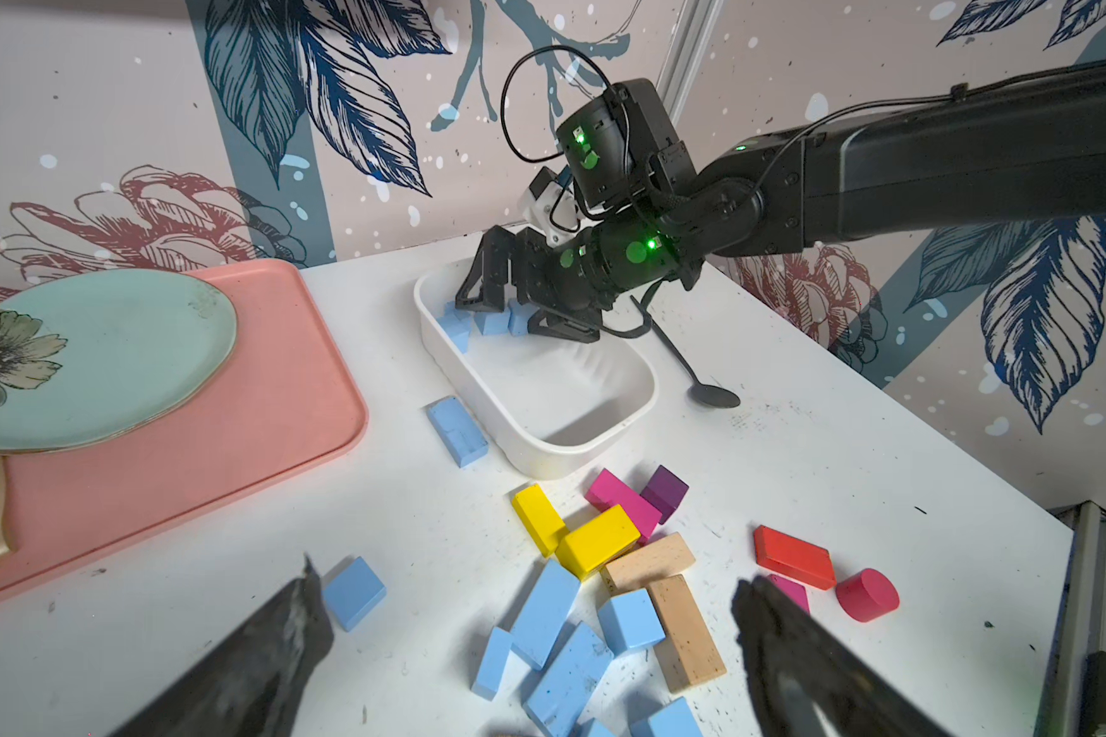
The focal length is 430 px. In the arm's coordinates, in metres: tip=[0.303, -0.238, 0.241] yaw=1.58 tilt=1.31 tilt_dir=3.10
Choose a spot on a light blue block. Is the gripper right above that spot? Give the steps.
Light blue block: at (555, 703)
Going straight down, the gripper lands: below the picture
Gap right in the picture ~ 0.060 m
Gap up in the picture ~ 0.021 m
Picture right, in the arm's axes = (cos(yaw), sin(yaw)) = (cos(1.58), sin(1.58)) = (-0.009, 1.000)
Picture up, in the arm's axes = (-sin(yaw), cos(yaw)) = (-1.000, -0.009)
Move = gap right * picture right + gap up * picture up = 0.060 * (-0.009, 1.000) + 0.021 * (-1.000, -0.009) = (-0.022, 0.060) m
Goal = tip + move = (0.303, -0.238) + (-0.022, 0.060) = (0.281, -0.178) m
Distance to move = sqrt((-0.022)**2 + 0.060**2) = 0.064 m
Lined up (within 0.02 m)? 0.064 >= 0.02, so no
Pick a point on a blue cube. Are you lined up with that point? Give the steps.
Blue cube: at (353, 593)
Going straight down, the gripper lands: below the picture
Gap right in the picture ~ -0.074 m
Gap up in the picture ~ 0.072 m
Picture right, in the arm's axes = (cos(yaw), sin(yaw)) = (cos(1.58), sin(1.58)) = (-0.009, 1.000)
Picture up, in the arm's axes = (-sin(yaw), cos(yaw)) = (-1.000, -0.009)
Move = gap right * picture right + gap up * picture up = -0.074 * (-0.009, 1.000) + 0.072 * (-1.000, -0.009) = (-0.071, -0.075) m
Goal = tip + move = (0.303, -0.238) + (-0.071, -0.075) = (0.232, -0.313) m
Distance to move = sqrt((-0.071)**2 + (-0.075)**2) = 0.103 m
Lined up (within 0.02 m)? 0.103 >= 0.02, so no
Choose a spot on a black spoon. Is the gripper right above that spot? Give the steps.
Black spoon: at (711, 395)
Going straight down, the gripper lands: below the picture
Gap right in the picture ~ 0.253 m
Gap up in the picture ~ 0.286 m
Picture right, in the arm's axes = (cos(yaw), sin(yaw)) = (cos(1.58), sin(1.58)) = (-0.009, 1.000)
Picture up, in the arm's axes = (-sin(yaw), cos(yaw)) = (-1.000, -0.009)
Move = gap right * picture right + gap up * picture up = 0.253 * (-0.009, 1.000) + 0.286 * (-1.000, -0.009) = (-0.288, 0.250) m
Goal = tip + move = (0.303, -0.238) + (-0.288, 0.250) = (0.015, 0.012) m
Distance to move = sqrt((-0.288)**2 + 0.250**2) = 0.381 m
Lined up (within 0.02 m)? 0.381 >= 0.02, so no
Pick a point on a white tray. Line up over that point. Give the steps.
White tray: at (555, 395)
Going straight down, the gripper lands: below the picture
Gap right in the picture ~ 0.075 m
Gap up in the picture ~ 0.266 m
Picture right, in the arm's axes = (cos(yaw), sin(yaw)) = (cos(1.58), sin(1.58)) = (-0.009, 1.000)
Picture up, in the arm's axes = (-sin(yaw), cos(yaw)) = (-1.000, -0.009)
Move = gap right * picture right + gap up * picture up = 0.075 * (-0.009, 1.000) + 0.266 * (-1.000, -0.009) = (-0.267, 0.073) m
Goal = tip + move = (0.303, -0.238) + (-0.267, 0.073) = (0.036, -0.165) m
Distance to move = sqrt((-0.267)**2 + 0.073**2) = 0.277 m
Already lined up (within 0.02 m)? 0.277 >= 0.02, so no
